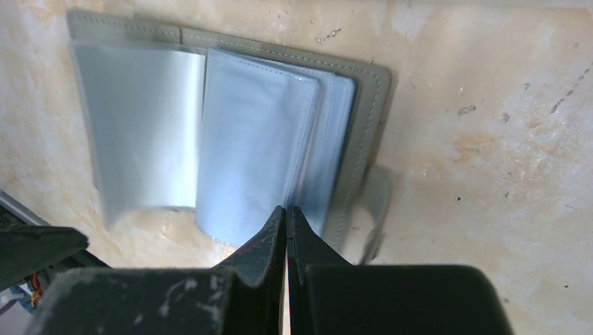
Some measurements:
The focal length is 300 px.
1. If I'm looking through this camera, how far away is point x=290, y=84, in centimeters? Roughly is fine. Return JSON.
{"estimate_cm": 12}
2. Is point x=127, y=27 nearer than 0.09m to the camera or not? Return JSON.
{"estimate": false}
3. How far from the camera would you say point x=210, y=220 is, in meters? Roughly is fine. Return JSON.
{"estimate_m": 0.16}
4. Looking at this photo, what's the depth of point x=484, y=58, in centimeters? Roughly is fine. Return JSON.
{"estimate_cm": 11}
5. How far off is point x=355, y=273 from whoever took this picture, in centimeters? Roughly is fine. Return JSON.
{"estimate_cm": 3}
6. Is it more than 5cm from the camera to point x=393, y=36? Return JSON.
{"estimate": true}
